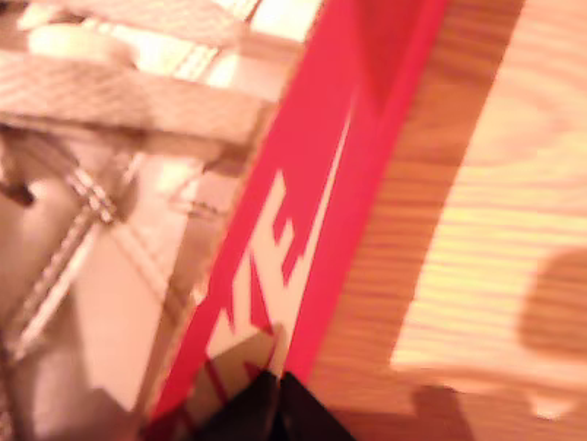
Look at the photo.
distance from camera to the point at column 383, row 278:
7.0 inches
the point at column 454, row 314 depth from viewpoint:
6.7 inches
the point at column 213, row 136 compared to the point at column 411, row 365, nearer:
the point at column 213, row 136
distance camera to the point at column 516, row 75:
7.5 inches
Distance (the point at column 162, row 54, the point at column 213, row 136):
1.6 inches
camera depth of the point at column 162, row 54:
6.8 inches
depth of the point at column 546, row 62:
7.4 inches
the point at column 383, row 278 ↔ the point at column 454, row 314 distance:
0.8 inches
